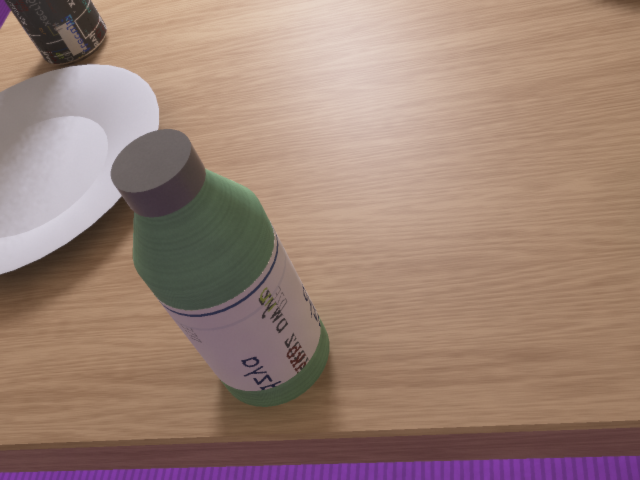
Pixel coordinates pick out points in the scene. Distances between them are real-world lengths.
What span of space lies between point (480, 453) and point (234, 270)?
13.5 cm

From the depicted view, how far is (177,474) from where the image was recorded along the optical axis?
3.531ft

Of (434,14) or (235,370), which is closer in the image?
(235,370)

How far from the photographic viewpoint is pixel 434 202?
1.296 feet

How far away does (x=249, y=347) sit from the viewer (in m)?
0.31

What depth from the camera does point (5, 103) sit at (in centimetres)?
55.1

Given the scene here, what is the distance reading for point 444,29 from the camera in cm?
48.1

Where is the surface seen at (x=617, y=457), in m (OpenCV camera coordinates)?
(0.352, 0.257, 0.921)

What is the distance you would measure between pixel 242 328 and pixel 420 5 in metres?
0.29

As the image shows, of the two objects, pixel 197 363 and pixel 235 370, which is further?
pixel 197 363

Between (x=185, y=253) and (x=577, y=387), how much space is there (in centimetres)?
16.4

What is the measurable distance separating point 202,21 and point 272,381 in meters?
0.33

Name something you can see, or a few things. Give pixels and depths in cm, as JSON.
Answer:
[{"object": "bottle", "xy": [220, 271], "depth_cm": 27.9}]

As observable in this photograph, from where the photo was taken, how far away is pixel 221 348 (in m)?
0.31

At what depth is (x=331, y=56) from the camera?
1.632 feet

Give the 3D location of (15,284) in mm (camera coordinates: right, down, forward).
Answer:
(-175, 26, 447)

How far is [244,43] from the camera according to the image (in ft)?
1.76

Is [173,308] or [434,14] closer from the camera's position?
[173,308]
